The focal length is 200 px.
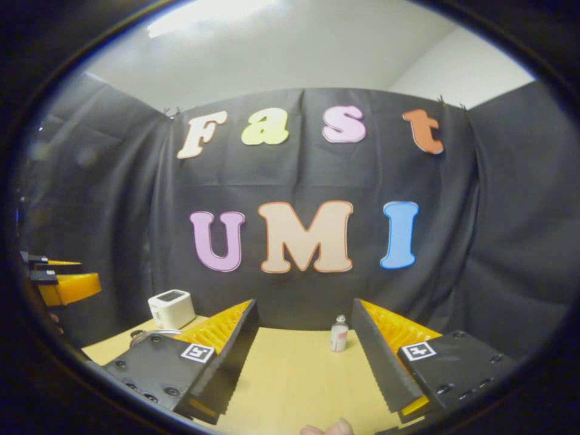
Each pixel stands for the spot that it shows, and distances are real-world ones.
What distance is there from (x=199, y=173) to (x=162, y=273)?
58.7 cm

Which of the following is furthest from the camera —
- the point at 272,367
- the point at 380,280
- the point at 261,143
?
the point at 261,143

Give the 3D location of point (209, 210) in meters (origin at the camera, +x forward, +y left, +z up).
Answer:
(0.815, 0.361, 0.036)

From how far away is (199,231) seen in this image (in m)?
0.793

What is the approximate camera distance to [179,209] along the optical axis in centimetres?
83.7

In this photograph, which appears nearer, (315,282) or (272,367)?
(272,367)

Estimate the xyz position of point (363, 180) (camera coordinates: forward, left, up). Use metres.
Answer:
(0.765, -0.307, 0.177)

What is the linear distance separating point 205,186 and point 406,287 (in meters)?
1.043

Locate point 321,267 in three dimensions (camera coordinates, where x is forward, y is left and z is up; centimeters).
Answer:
(74.6, -12.5, -22.9)

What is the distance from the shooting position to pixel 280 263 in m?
0.770

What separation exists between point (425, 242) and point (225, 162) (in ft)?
3.284

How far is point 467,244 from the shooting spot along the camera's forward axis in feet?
2.125

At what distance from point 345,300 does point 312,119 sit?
95.9 centimetres

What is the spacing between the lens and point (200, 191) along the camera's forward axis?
83.1cm

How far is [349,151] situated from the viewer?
790 mm

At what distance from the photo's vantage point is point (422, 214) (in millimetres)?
718

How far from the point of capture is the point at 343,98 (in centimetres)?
84.3

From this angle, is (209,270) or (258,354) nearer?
(258,354)

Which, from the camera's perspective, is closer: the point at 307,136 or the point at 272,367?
the point at 272,367

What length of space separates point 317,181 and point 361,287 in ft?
1.773

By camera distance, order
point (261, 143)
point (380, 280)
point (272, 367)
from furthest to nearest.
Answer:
point (261, 143)
point (380, 280)
point (272, 367)

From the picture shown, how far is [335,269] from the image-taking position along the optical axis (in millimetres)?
738

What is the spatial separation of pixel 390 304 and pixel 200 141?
1.285 m
